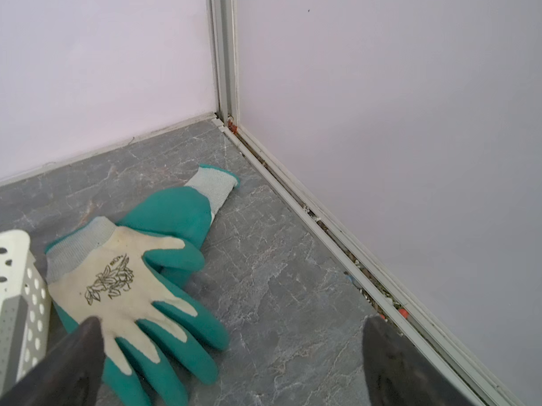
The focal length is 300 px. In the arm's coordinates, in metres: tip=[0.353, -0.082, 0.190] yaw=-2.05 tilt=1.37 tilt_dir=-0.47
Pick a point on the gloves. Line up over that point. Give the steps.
Gloves: at (126, 277)
Where the gripper would land: below the picture
Offset right in the picture ~ -0.108 m
Offset up in the picture ~ 0.113 m
Picture right, in the arm's axes = (cos(yaw), sin(yaw)) = (cos(-2.05), sin(-2.05)) = (-0.461, -0.887)
Picture up, in the arm's axes = (-sin(yaw), cos(yaw)) = (0.887, -0.461)
Move = offset right * picture right + offset up * picture up = -0.108 * (-0.461, -0.887) + 0.113 * (0.887, -0.461) = (0.150, 0.044) m
Target = tip + move = (0.353, -0.082) + (0.150, 0.044) = (0.503, -0.038) m
Length of the move = sqrt(0.150**2 + 0.044**2) = 0.156 m
Lined up before the move (within 0.02 m)? 0.156 >= 0.02, so no
